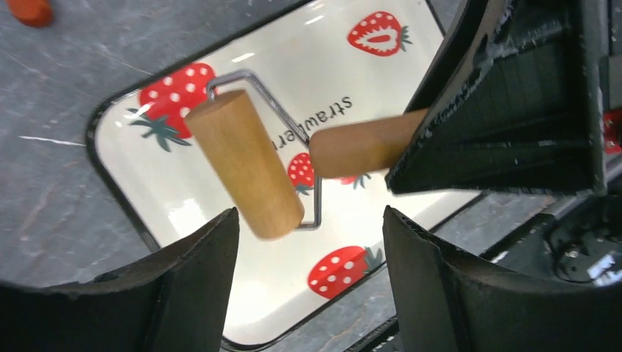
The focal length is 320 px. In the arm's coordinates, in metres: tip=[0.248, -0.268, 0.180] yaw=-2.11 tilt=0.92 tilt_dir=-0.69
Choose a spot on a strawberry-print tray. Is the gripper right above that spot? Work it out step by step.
Strawberry-print tray: at (339, 55)
Going straight down, the gripper lands at: (295, 207)
Gap right in the picture ≈ 0.060 m
Gap up in the picture ≈ 0.145 m
Picture right, in the arm's axes = (cos(yaw), sin(yaw)) = (cos(-2.11), sin(-2.11)) = (-0.513, -0.858)
Picture up, in the arm's axes = (-sin(yaw), cos(yaw)) = (0.858, -0.513)
Move = gap right × picture right + gap up × picture up = 0.060 × (-0.513, -0.858) + 0.145 × (0.858, -0.513) = (0.094, -0.126) m
New position = tip + move = (0.248, -0.268) + (0.094, -0.126) = (0.342, -0.394) m
Length of the move = √(0.094² + (-0.126)²) = 0.157 m
Lined up (within 0.02 m)? 0.157 ≥ 0.02, so no
